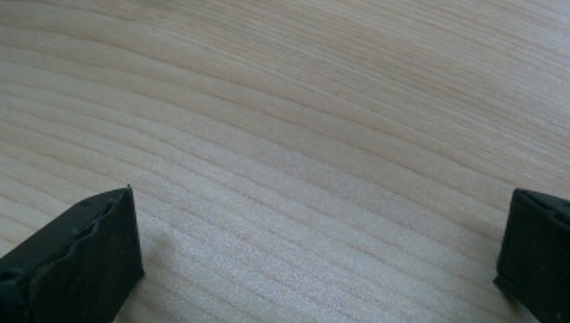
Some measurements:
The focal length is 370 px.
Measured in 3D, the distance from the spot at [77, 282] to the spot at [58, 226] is 0.011 meters.
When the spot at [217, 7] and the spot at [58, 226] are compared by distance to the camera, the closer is the spot at [58, 226].
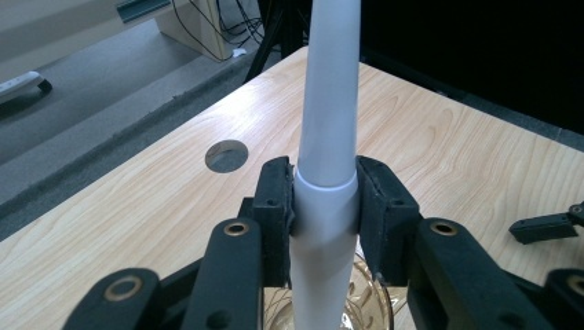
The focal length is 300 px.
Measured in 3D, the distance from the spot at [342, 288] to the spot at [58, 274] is 0.272 meters.
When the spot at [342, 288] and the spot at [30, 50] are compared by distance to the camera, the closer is the spot at [342, 288].
